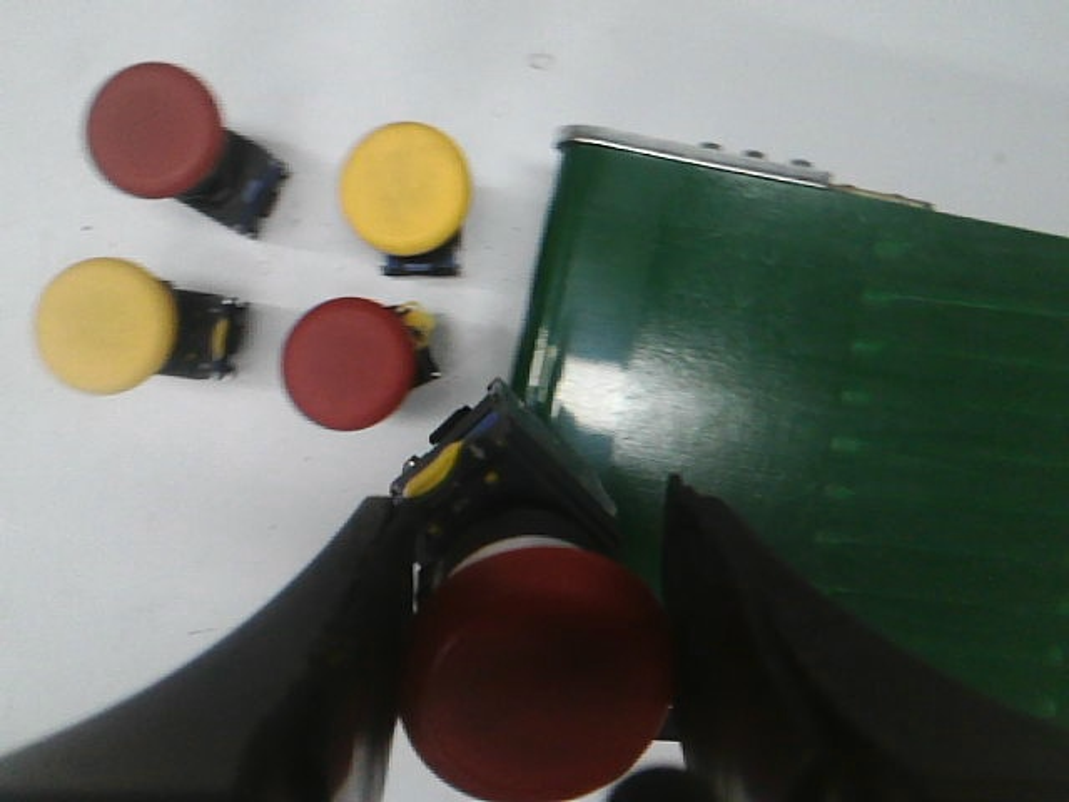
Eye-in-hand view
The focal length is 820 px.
Let's figure out how wide the red button at [154, 129] is. -> The width of the red button at [154, 129] is 3.6 cm.
Let's figure out how wide the yellow button at [406, 179] is. -> The width of the yellow button at [406, 179] is 3.7 cm.
Please give distance of the yellow button at [406, 179] from the red button at [154, 129]. -> From the yellow button at [406, 179] to the red button at [154, 129] it is 7.1 cm.
